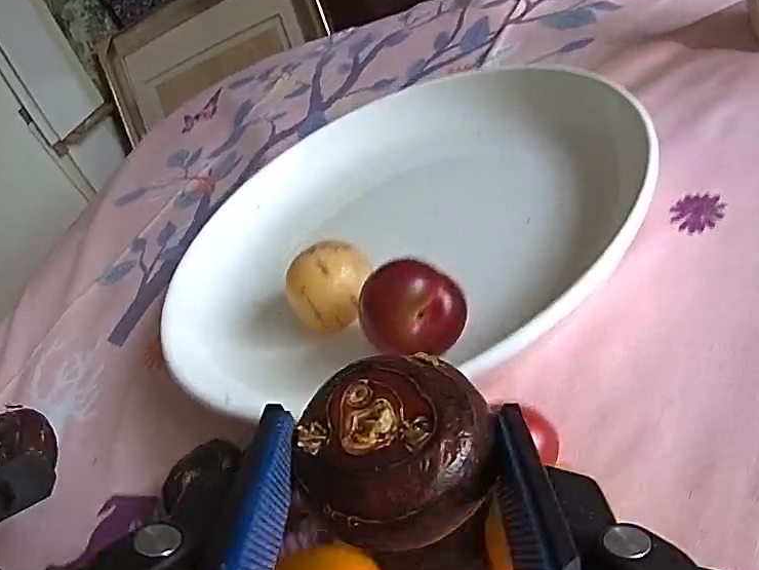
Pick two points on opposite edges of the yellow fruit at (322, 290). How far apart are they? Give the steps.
Real size ≈ 4.2 cm
Opposite edges: (310, 329), (339, 240)
Size in the image = √((339 − 310)² + (329 − 240)²) = 94 px
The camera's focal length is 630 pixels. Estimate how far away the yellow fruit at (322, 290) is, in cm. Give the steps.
Depth = focal length × real size ÷ size in the image = 630 × 4.2 ÷ 94 = 28.1 cm
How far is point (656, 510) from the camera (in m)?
0.17
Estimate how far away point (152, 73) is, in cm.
142.3
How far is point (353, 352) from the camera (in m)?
0.27
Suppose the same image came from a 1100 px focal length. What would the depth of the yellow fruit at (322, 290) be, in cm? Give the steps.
Depth = focal length × real size ÷ size in the image = 1100 × 4.2 ÷ 94 = 49.1 cm
